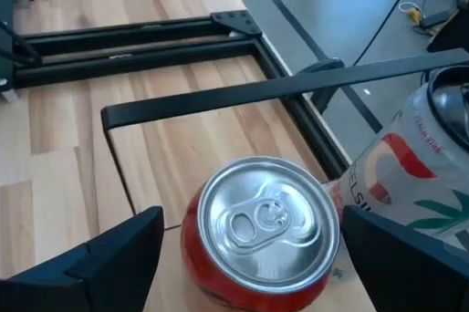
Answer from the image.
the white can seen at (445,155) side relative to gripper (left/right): right
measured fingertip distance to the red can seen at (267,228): 6 millimeters
